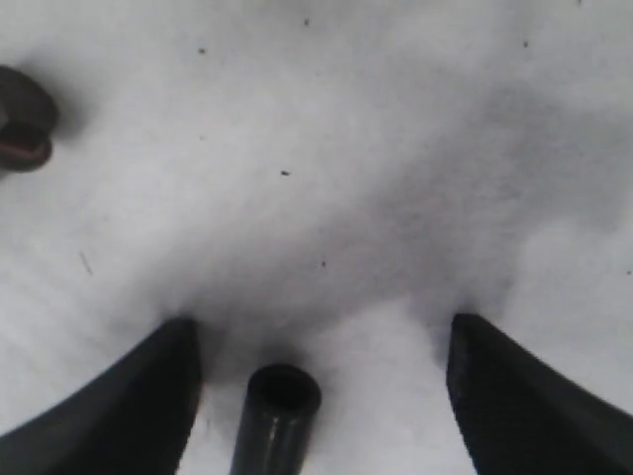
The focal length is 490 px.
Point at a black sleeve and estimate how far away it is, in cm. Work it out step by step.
Position in the image: (282, 416)
Edges: (242, 415), (310, 431)
Span in pixels = √((310 - 242)² + (431 - 415)²) = 70 px
True span ≈ 1.7 cm
Distance from the camera = focal length × true span / span in pixels = 490 × 1.7 / 70 = 11.9 cm
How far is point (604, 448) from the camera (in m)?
0.064
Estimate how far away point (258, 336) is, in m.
0.130
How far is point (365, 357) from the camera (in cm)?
13.7
